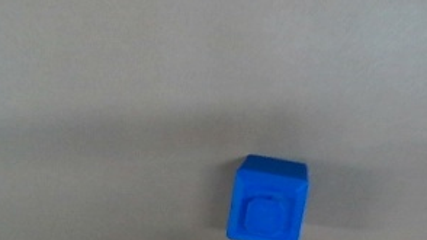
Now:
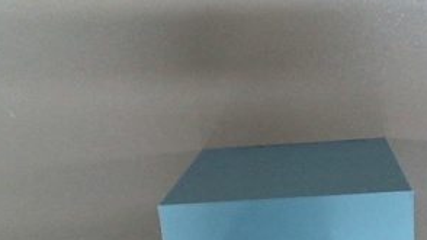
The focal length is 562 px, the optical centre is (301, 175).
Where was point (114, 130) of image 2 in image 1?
[421, 122]
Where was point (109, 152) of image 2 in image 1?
[416, 137]
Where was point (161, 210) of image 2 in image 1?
out of view
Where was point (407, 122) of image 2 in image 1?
out of view
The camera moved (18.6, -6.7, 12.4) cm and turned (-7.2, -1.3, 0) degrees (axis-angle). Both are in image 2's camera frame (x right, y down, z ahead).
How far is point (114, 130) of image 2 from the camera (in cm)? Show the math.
Same point in image 1: (421, 122)
Lens distortion: small
Corrected for the turn = (421, 122) rotated by (7.2, 1.3, 0) degrees = (437, 49)
Disparity in x = 437 - 114 = 323 px
Pixels from centre = 437 - 301 = 136 px
Depth = (focal length · move right - pixels from centre · move ahead) / disparity = (562 · 18.6 - 136 · 12.4) / 323 = (10453.2 - 1686.4) / 323 = 8766.8 / 323 = 27.1 cm
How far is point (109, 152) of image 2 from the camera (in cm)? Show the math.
Same point in image 1: (416, 137)
Lens distortion: small
Corrected for the turn = (416, 137) rotated by (7.2, 1.3, 0) degrees = (431, 65)
Disparity in x = 431 - 109 = 322 px
Pixels from centre = 431 - 301 = 130 px
Depth = (focal length · move right - pixels from centre · move ahead) / disparity = (562 · 18.6 - 130 · 12.4) / 322 = (10453.2 - 1612) / 322 = 8841.2 / 322 = 27.5 cm
